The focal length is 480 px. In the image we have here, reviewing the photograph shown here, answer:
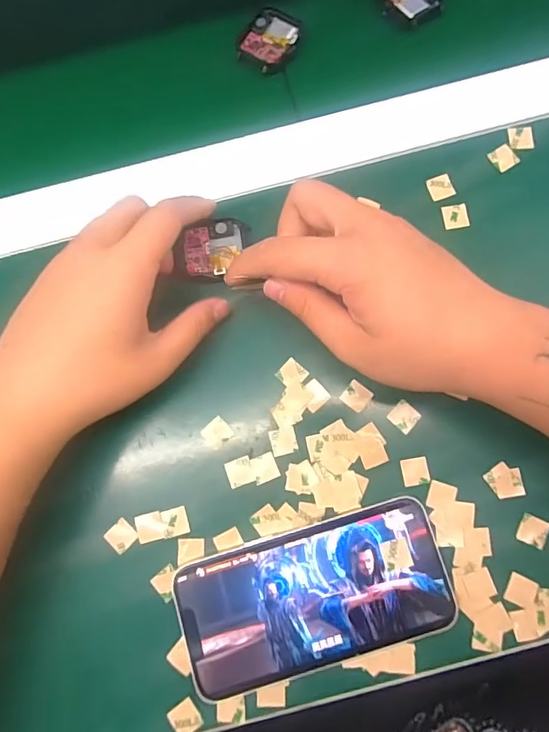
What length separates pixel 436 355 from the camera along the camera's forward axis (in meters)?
0.22

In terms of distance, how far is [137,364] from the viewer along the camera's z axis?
24.4cm

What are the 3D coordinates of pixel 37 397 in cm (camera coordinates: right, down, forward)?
(-11.4, 1.5, 22.9)

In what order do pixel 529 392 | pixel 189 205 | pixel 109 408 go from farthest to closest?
pixel 189 205 > pixel 109 408 > pixel 529 392

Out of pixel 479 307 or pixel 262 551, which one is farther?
pixel 262 551

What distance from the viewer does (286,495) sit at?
0.28m

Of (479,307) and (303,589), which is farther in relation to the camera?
(303,589)

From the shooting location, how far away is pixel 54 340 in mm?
232

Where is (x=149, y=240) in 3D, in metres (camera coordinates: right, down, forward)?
(-0.064, -0.065, 0.243)

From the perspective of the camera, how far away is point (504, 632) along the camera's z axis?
0.27m

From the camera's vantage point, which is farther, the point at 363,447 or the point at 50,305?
the point at 363,447

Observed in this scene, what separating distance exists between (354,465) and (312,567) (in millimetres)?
60

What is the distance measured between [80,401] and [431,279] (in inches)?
6.96

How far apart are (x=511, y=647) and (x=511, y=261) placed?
22.0 cm

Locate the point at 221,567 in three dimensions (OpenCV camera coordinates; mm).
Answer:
(-29, 111, 268)

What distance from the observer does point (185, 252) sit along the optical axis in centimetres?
29.6

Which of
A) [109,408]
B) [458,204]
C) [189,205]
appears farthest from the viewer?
[458,204]

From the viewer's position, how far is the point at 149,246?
0.24m

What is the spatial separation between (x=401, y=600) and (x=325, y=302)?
167 mm

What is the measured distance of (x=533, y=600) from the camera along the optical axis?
0.881 feet

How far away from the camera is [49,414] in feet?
0.75

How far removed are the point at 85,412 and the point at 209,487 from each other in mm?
87

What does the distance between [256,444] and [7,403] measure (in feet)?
0.43
